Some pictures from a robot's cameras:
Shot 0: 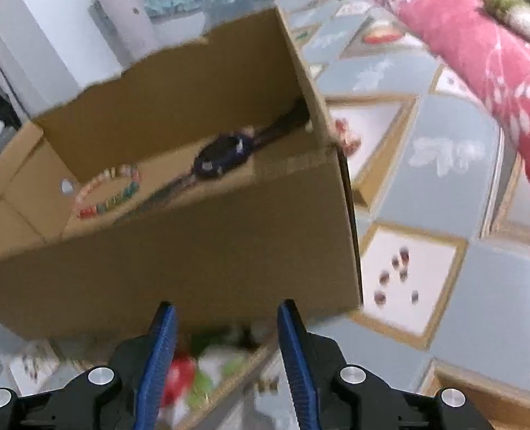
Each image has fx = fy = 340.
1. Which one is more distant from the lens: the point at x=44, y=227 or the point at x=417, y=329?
Probably the point at x=44, y=227.
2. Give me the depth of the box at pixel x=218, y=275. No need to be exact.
Maybe 6 inches.
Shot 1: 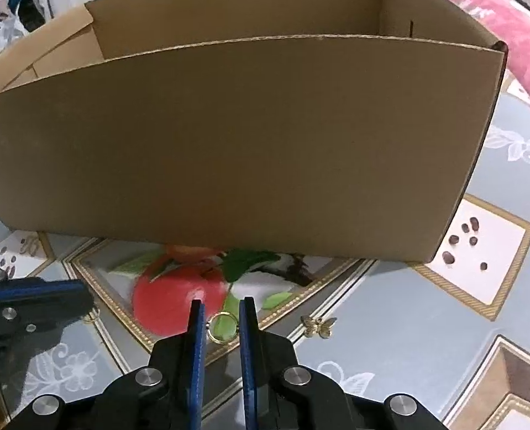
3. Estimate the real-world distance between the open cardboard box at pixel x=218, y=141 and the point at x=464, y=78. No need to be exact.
Approximately 3 inches.
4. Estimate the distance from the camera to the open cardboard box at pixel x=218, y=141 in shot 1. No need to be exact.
It's 5 inches away.
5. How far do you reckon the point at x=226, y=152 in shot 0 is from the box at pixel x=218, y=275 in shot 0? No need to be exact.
About 7 inches, straight-line.
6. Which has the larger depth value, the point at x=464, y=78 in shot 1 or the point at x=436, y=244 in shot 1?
The point at x=436, y=244 in shot 1 is deeper.
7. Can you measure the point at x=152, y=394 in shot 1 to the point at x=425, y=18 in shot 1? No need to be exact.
Around 8 inches, point to point.
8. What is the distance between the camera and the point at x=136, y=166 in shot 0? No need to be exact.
Roughly 14 inches from the viewpoint.
